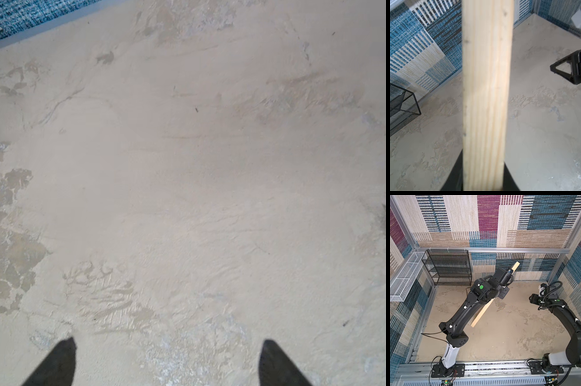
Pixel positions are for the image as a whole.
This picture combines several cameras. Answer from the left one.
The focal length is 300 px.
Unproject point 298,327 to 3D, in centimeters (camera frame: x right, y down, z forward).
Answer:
(7.9, 9.7, 23.9)

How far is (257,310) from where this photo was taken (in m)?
0.25

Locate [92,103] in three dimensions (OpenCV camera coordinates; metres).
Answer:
(-0.115, -0.095, 0.329)

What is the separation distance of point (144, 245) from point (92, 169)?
0.10 m

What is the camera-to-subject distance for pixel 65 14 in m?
0.39

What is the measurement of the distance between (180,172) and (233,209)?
2.42 inches

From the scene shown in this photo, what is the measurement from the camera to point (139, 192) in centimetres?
29.1

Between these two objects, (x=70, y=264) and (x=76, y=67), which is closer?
(x=70, y=264)

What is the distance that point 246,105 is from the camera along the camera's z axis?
29.2cm

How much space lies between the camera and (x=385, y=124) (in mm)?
265

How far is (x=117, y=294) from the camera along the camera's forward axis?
0.890ft

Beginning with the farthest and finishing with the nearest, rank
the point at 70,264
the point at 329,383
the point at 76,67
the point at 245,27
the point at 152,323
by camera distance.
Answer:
the point at 76,67 → the point at 245,27 → the point at 70,264 → the point at 152,323 → the point at 329,383

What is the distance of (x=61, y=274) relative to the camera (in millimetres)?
286

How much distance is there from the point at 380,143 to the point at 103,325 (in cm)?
27.9

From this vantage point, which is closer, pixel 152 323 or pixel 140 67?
pixel 152 323

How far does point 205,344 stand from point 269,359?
175 millimetres

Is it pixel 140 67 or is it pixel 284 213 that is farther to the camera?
pixel 140 67

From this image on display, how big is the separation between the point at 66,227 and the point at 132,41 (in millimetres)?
209

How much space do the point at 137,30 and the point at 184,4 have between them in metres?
0.06

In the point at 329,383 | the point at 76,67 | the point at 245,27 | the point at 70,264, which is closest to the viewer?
the point at 329,383

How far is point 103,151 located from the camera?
0.31m

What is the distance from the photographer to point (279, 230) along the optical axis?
0.26m

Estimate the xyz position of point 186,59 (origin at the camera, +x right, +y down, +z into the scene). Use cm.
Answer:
(-0.8, -13.3, 31.8)
